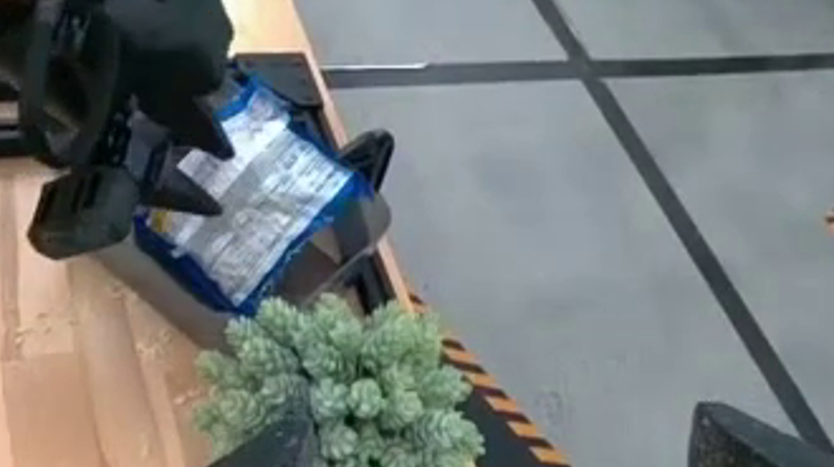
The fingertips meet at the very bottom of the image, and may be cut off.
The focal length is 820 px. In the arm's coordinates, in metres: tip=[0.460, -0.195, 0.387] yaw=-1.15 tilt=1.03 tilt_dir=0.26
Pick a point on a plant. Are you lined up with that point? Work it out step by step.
Plant: at (339, 397)
Spot straight below the gripper: below the picture
Error right in the picture ≈ 0.020 m
Error up in the picture ≈ 0.163 m
Picture right, in the arm's axes = (cos(yaw), sin(yaw)) = (cos(-1.15), sin(-1.15)) = (0.408, -0.913)
Picture up, in the arm's axes = (-sin(yaw), cos(yaw)) = (0.913, 0.408)
Move = error right × picture right + error up × picture up = 0.020 × (0.408, -0.913) + 0.163 × (0.913, 0.408) = (0.157, 0.048) m
Target = tip + move = (0.460, -0.195) + (0.157, 0.048) = (0.617, -0.147) m
Distance to move = √(0.157² + 0.048²) = 0.164 m
Lined up (within 0.02 m)? 0.164 ≥ 0.02, so no
